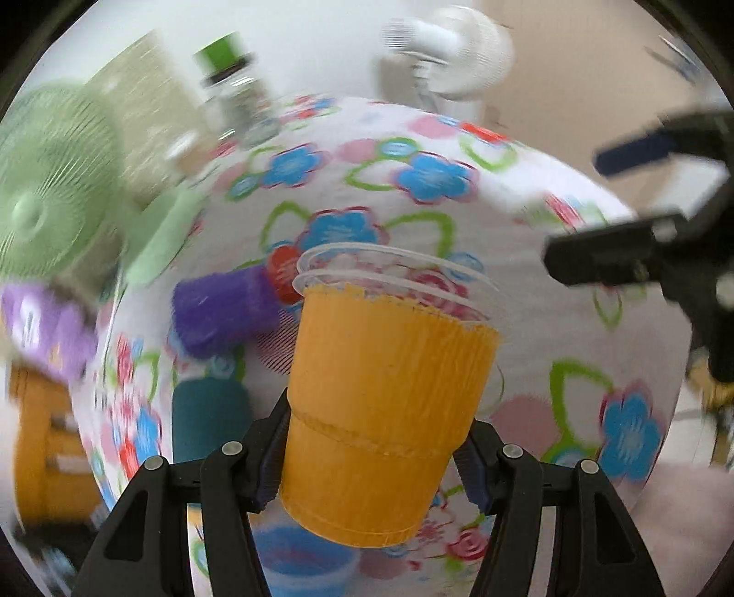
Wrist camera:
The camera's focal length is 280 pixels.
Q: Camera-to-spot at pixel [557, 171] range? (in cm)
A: 22.7 centimetres
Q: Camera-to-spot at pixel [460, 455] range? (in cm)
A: 8.4 centimetres
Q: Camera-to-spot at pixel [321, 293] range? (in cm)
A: 7.2 centimetres
